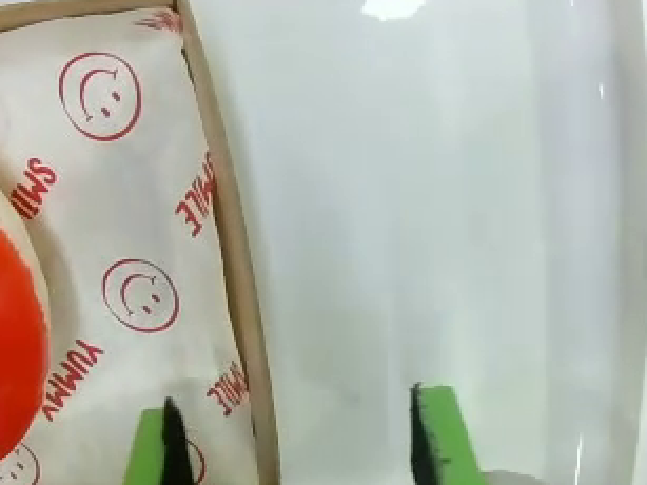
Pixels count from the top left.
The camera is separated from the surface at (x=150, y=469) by 12 cm.
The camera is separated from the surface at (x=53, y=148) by 15 cm.
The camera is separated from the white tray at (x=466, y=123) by 14 cm.
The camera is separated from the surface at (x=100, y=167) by 15 cm.
